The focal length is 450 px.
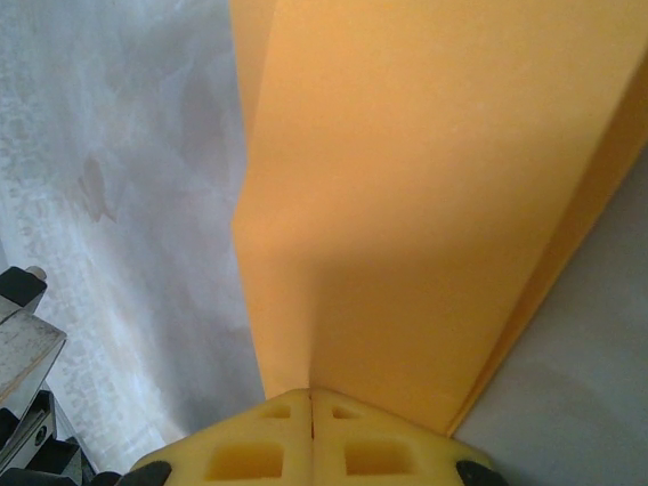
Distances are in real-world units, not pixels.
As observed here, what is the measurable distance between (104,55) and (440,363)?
0.133 metres

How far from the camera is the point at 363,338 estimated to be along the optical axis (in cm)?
7.7

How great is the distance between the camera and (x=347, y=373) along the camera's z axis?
0.084m

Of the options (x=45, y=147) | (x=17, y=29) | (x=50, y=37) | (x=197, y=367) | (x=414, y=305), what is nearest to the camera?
(x=414, y=305)

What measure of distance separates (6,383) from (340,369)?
0.055 m

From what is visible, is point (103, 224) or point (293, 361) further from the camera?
point (103, 224)

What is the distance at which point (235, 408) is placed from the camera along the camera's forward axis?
0.428ft

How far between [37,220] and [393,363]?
329mm

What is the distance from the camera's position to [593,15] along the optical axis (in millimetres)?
42

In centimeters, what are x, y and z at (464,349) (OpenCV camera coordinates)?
(2.0, 1.5, 6.3)

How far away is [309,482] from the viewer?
6.0cm

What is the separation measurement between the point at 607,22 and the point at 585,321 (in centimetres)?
3.0

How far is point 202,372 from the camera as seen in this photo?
143 millimetres

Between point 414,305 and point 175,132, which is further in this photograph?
point 175,132

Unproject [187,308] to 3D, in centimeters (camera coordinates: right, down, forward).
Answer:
(-4.2, 2.0, 13.8)

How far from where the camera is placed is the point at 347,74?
64 mm

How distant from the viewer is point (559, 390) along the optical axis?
54mm

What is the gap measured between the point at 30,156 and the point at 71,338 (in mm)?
144

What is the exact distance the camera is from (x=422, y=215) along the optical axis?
62 mm

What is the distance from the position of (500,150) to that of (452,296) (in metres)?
0.021

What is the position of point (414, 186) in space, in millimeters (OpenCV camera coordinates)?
(12, -8, 61)

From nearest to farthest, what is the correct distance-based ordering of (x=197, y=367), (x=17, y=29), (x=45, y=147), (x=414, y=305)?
(x=414, y=305), (x=197, y=367), (x=17, y=29), (x=45, y=147)

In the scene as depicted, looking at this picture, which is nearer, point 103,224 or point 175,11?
point 175,11
